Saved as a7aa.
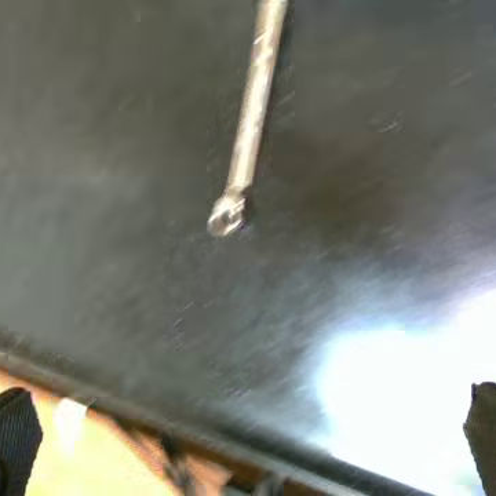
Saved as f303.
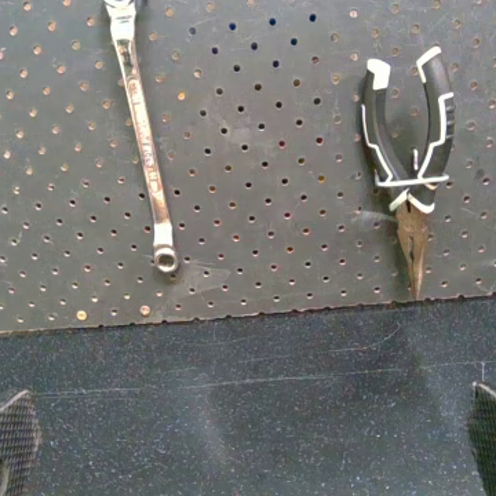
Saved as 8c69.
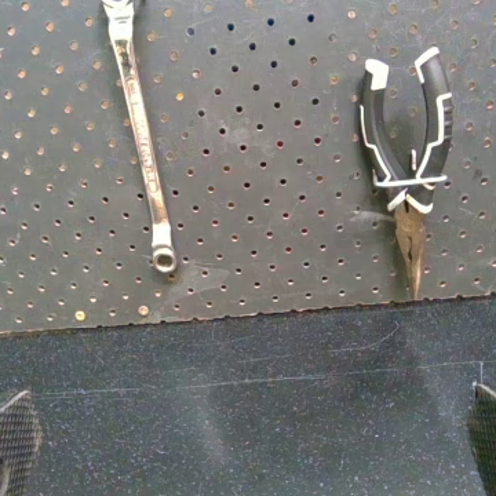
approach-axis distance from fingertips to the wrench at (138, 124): 22.4 cm
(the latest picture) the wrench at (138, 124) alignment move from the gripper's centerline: Left: 8.2 cm, up: 1.6 cm
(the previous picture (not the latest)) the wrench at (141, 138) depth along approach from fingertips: 22.5 cm
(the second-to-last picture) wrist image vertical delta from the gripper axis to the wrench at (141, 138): Up: 0.7 cm
